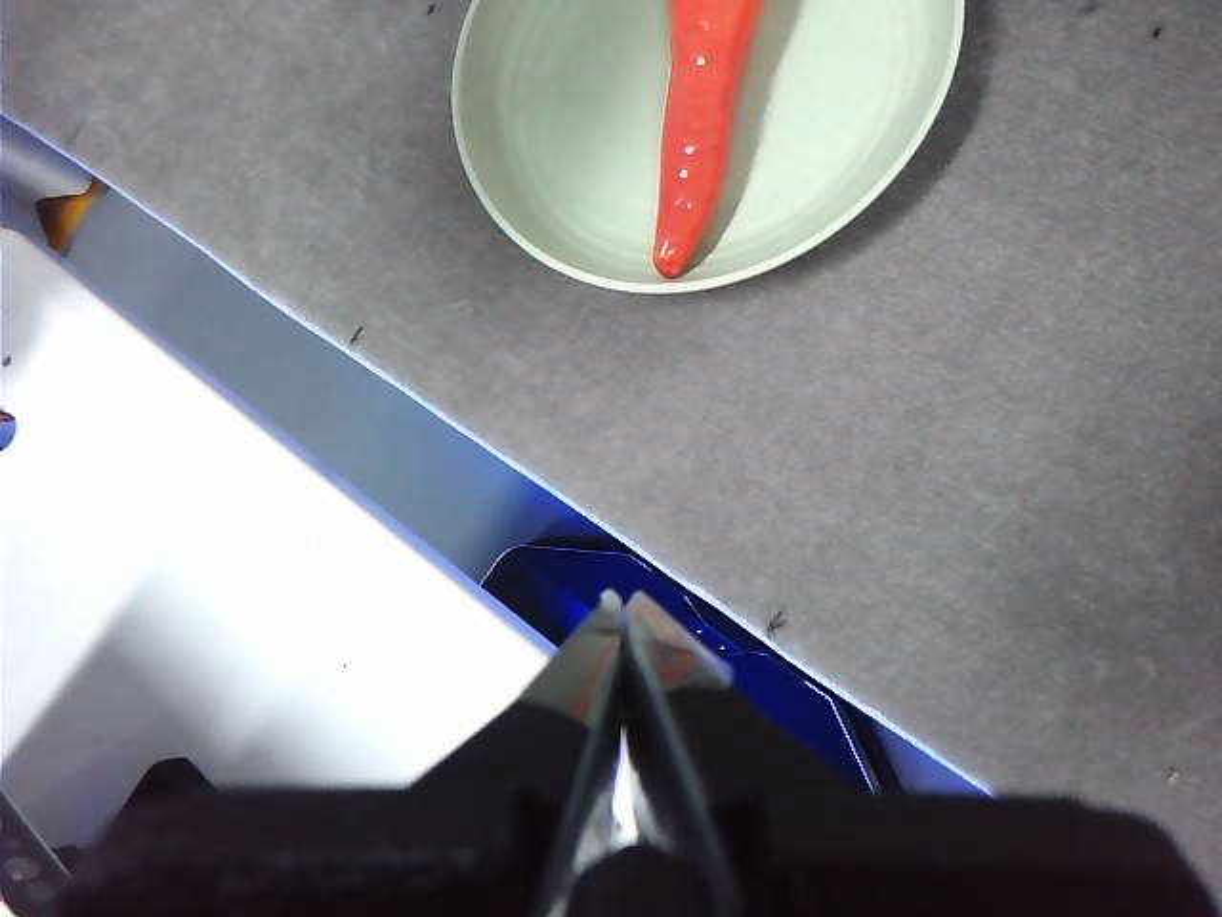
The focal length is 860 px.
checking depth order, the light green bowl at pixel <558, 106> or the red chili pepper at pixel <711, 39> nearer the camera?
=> the red chili pepper
